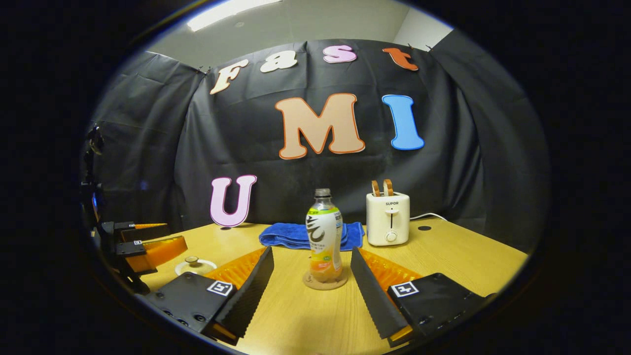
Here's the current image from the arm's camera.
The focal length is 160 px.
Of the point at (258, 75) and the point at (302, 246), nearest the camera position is the point at (302, 246).
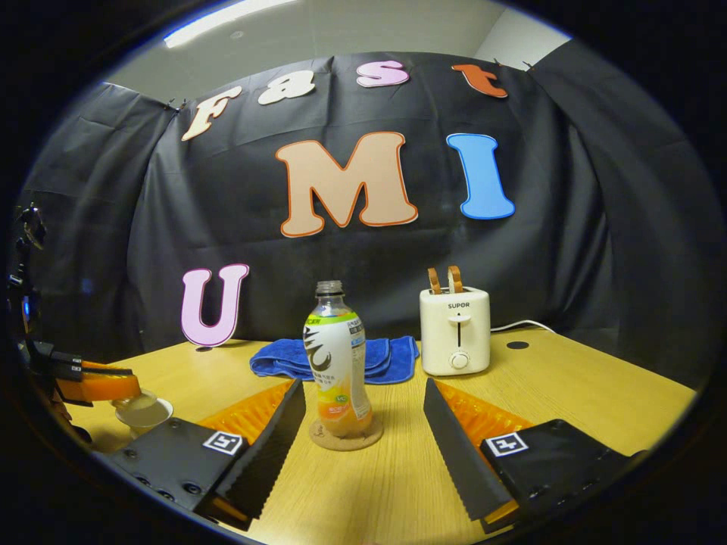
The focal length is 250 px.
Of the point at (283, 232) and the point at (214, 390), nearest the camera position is the point at (214, 390).
